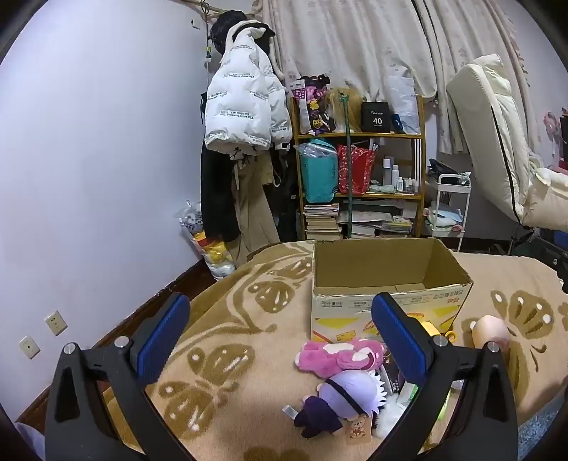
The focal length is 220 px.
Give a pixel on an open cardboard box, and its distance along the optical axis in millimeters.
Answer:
(387, 280), 394 millimeters

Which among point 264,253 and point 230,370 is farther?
point 264,253

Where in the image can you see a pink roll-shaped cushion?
(491, 332)

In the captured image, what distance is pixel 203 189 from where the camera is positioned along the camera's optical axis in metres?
1.05

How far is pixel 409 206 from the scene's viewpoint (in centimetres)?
108.5

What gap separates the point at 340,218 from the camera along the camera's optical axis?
118.4 centimetres

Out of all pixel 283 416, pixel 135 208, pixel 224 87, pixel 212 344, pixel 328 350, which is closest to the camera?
pixel 283 416

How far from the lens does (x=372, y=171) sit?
116.0cm

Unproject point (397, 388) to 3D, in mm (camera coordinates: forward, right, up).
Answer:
(191, 145, -194)

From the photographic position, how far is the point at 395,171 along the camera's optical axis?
107.7cm

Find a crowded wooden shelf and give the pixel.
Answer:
[378,135]

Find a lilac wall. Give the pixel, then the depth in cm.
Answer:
[99,170], 69.8 cm

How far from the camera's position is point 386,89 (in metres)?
0.89

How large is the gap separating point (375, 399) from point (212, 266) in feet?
3.83

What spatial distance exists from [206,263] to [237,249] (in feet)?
0.74

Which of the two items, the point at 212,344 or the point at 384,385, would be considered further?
the point at 212,344

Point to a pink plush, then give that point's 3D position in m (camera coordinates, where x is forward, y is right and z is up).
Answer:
[333,356], at (0.239, 0.067, -0.158)

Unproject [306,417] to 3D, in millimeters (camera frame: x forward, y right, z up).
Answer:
(181, 30, -212)

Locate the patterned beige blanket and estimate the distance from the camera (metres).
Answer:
[227,340], 0.337 metres

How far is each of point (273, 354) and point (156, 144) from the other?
3.682 feet

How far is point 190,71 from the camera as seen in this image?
1.03 meters

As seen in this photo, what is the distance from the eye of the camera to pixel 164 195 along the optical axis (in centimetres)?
104.4

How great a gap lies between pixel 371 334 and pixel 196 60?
165.1 centimetres
